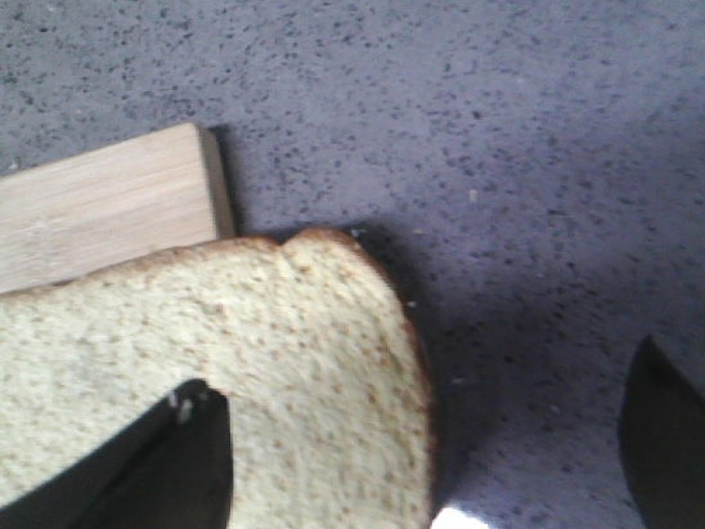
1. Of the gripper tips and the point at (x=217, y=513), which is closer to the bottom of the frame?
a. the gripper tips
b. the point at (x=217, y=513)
b.
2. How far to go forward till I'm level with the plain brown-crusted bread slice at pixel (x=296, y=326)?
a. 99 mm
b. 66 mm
b.
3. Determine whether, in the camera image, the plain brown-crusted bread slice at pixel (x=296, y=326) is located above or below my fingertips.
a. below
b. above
b.
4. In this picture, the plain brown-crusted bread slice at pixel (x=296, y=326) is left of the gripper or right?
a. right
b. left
b.
